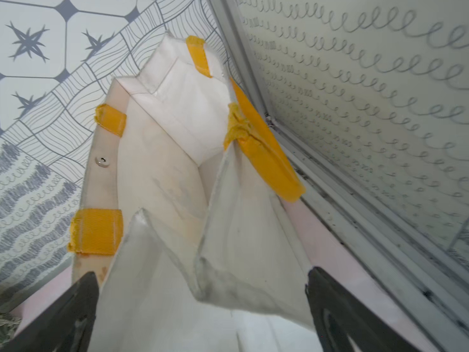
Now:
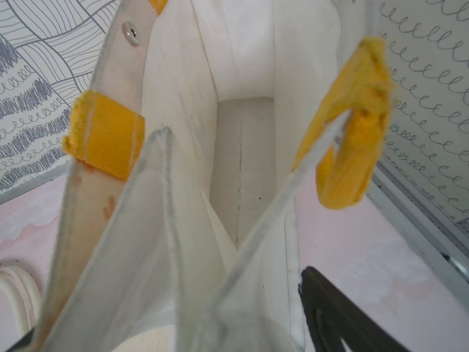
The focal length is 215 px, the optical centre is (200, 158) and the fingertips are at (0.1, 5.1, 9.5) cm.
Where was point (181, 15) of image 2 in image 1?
[140, 126]
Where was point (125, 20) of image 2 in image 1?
[96, 155]
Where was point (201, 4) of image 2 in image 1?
[154, 112]
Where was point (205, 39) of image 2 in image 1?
[168, 130]
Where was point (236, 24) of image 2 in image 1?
[181, 113]
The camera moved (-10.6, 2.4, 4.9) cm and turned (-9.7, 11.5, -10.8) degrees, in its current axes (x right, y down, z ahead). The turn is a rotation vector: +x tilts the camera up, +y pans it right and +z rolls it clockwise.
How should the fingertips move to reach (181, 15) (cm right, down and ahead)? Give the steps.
Match in image 1: (140, 126)
Lens distortion: small
With the camera's turn undone = (140, 126) rotated by (9.7, -11.5, 10.8) degrees = (98, 67)
Shift in x = 98 - 181 = -83 px
Pixels from centre = 98 - 200 = -102 px
Depth = (focal length * move right - pixels from centre * move ahead) / shift = (215 * (-10.6) - (-102) * 4.9) / (-83) = (-2279 - (-499.8)) / (-83) = -1779.2 / (-83) = 21.4 cm
Right of the camera ≈ -1.9 cm
Down from the camera ≈ -13.3 cm
Offset = (right, down, depth) - fingertips = (-1.9, -13.3, 21.4) - (0.1, 5.1, 9.5) = (-2.0, -18.4, 11.9) cm
Is that point where the fingertips would close? no
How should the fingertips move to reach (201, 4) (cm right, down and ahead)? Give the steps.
Match in image 1: (154, 112)
Lens distortion: small
With the camera's turn undone = (154, 112) rotated by (9.7, -11.5, 10.8) degrees = (117, 54)
Shift in x = 117 - 201 = -84 px
Pixels from centre = 117 - 200 = -83 px
Depth = (focal length * move right - pixels from centre * move ahead) / shift = (215 * (-10.6) - (-83) * 4.9) / (-84) = (-2279 - (-406.7)) / (-84) = -1872.3 / (-84) = 22.3 cm
Right of the camera ≈ 0.1 cm
Down from the camera ≈ -14.9 cm
Offset = (right, down, depth) - fingertips = (0.1, -14.9, 22.3) - (0.1, 5.1, 9.5) = (0.0, -20.0, 12.8) cm
Is that point where the fingertips would close? no
